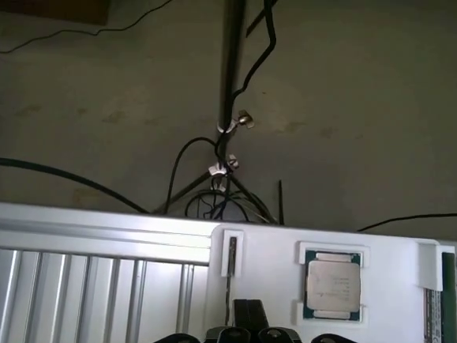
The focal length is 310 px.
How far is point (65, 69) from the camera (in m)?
1.20
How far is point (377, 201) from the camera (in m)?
1.16
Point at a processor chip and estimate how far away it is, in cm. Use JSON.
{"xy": [333, 273], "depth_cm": 24.4}
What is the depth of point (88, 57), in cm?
121.2
